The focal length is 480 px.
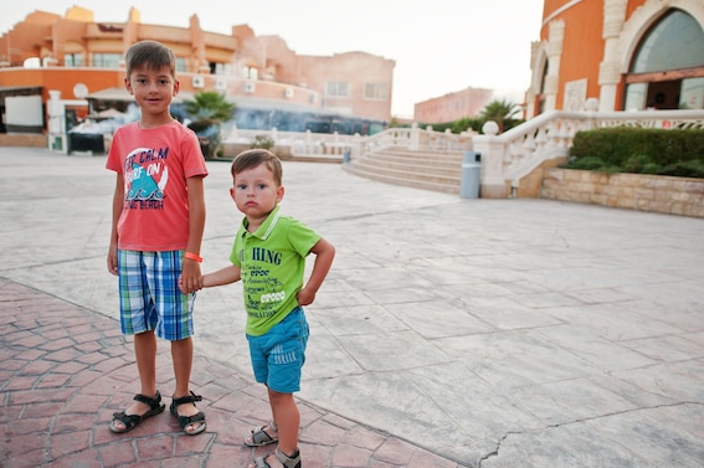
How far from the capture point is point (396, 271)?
5.06 m

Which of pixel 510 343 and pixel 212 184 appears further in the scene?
pixel 212 184

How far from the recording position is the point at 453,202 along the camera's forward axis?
11.0m

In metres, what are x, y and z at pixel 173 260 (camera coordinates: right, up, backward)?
(-0.83, -0.12, -2.20)

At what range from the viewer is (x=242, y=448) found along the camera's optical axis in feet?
6.83

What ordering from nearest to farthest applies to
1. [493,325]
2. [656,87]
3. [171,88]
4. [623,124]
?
[171,88], [493,325], [623,124], [656,87]

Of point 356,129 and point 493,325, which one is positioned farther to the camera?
point 356,129

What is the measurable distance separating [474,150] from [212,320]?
32.6 feet

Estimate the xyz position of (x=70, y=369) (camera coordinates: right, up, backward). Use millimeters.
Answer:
(-1603, -770, -2686)

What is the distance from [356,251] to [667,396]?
12.1 feet

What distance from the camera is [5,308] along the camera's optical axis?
11.7 ft

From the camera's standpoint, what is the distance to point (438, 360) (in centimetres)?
300

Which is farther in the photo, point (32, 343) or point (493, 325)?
point (493, 325)

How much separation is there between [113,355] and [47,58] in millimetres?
39472

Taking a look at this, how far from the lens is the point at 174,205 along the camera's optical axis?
2.18 metres

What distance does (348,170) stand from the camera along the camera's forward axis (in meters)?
20.1

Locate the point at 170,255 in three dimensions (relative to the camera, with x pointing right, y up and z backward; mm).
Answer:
(-835, -98, -2190)

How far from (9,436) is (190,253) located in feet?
3.68

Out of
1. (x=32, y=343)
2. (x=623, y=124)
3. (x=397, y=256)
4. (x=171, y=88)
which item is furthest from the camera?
(x=623, y=124)

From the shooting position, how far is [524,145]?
1231 centimetres

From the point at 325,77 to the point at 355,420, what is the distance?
45.8 meters

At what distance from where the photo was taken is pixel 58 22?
3525cm

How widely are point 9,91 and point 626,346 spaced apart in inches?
1683
